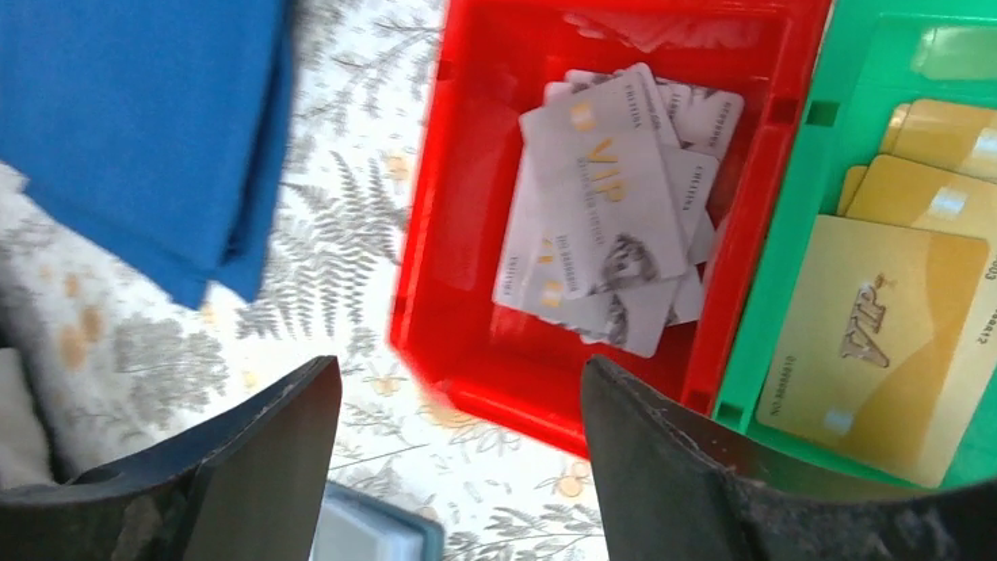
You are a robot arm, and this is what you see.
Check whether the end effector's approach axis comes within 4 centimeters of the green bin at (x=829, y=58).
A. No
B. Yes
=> A
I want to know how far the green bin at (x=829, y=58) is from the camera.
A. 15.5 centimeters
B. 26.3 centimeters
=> A
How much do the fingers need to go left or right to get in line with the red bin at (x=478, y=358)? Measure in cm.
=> right 0.9 centimeters
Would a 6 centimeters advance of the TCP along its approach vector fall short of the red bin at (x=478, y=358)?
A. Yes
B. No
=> A
